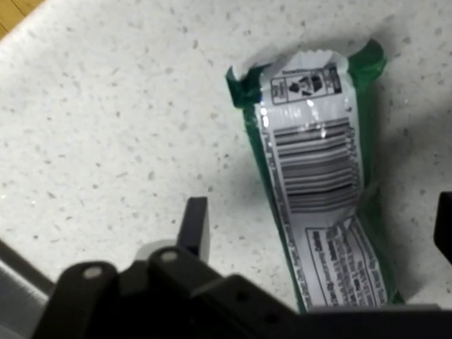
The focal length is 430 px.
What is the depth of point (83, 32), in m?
0.156
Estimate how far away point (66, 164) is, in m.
0.178
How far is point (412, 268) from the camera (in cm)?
19.5
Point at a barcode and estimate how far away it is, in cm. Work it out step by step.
Pixel: (315, 148)
Edges: (312, 124), (327, 211)
Span in the image = sqrt((327 - 312)^2 + (211 - 124)^2) = 88 px
Physical span ≈ 3.1 cm
Depth = focal length * physical span / span in the image = 430 * 3.1 / 88 = 15.1 cm
